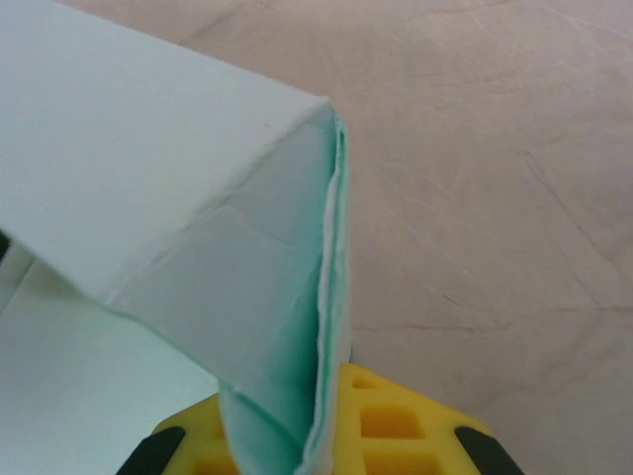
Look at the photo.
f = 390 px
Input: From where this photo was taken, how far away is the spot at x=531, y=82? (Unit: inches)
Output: 5.3
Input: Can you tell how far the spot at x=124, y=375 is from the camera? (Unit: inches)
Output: 6.4
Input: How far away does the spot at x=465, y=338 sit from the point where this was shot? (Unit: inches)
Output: 5.0
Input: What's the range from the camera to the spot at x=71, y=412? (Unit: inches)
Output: 6.5
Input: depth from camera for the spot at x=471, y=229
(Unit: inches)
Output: 5.2
